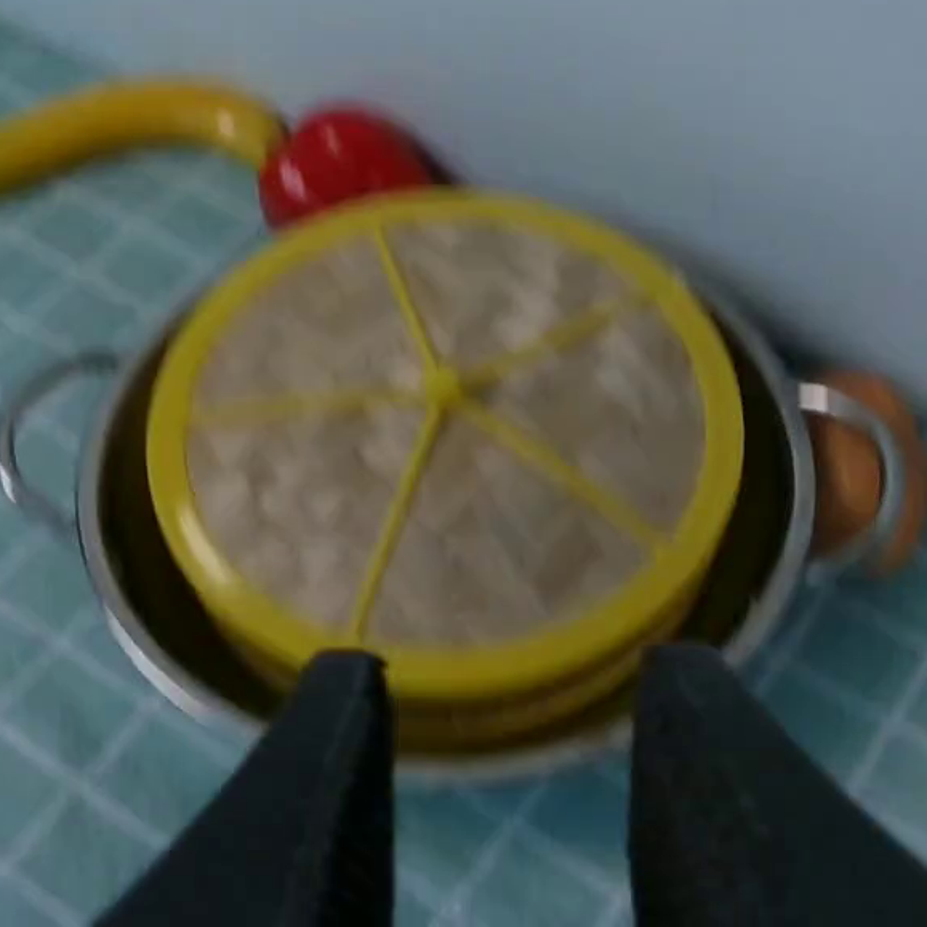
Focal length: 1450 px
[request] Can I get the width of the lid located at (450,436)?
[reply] About 20.7 centimeters across.
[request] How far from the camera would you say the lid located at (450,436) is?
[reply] Maybe 50.4 centimeters.
